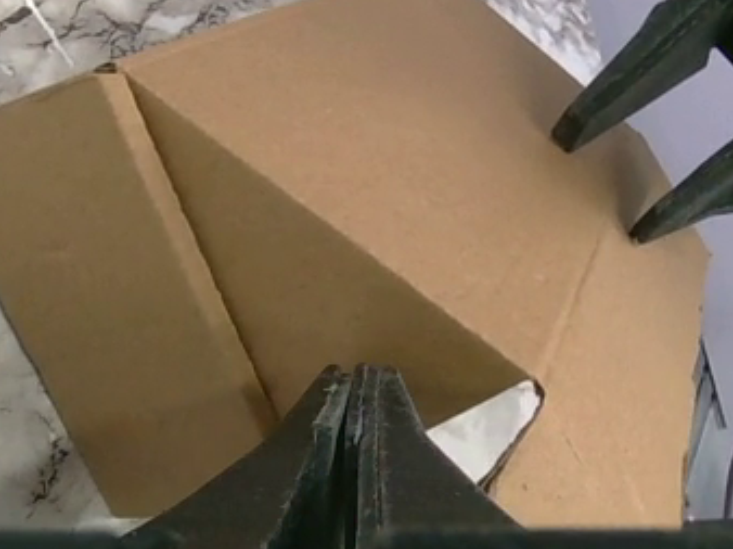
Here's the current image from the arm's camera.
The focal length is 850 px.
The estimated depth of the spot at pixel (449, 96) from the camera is 21 centimeters.
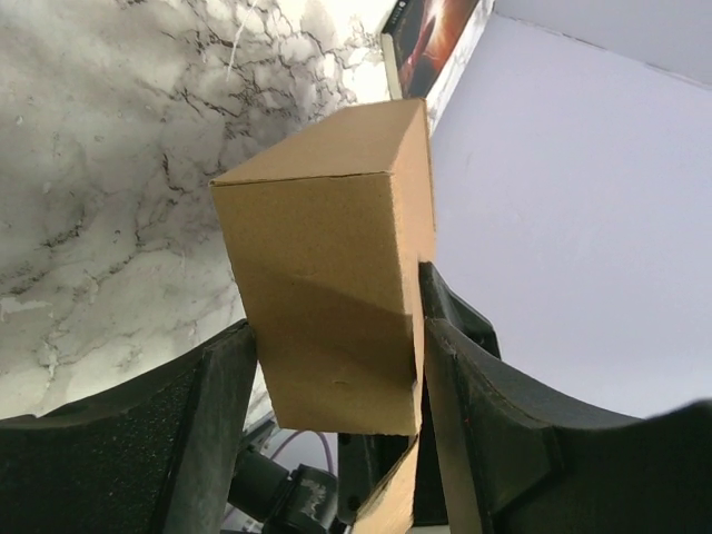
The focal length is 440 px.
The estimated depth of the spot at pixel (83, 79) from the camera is 14 centimeters.
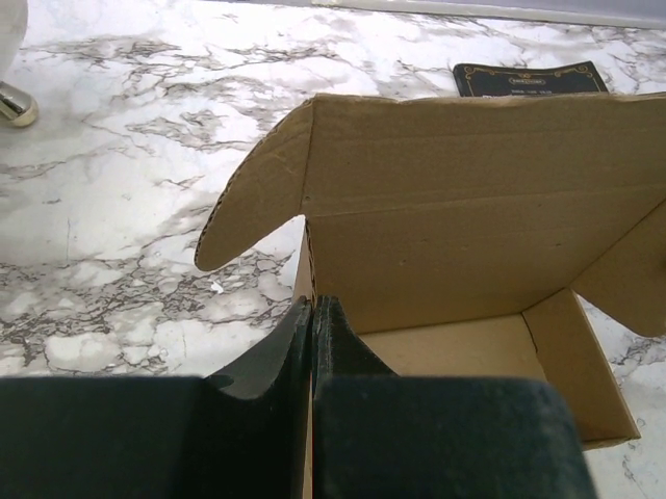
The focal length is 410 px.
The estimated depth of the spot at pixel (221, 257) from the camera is 13 centimeters.
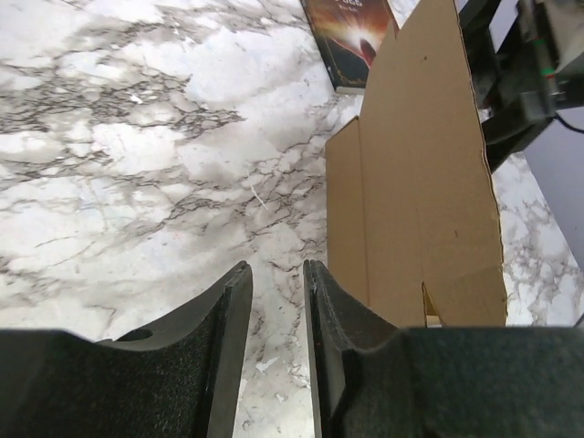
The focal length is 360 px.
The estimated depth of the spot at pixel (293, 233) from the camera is 31 centimeters.
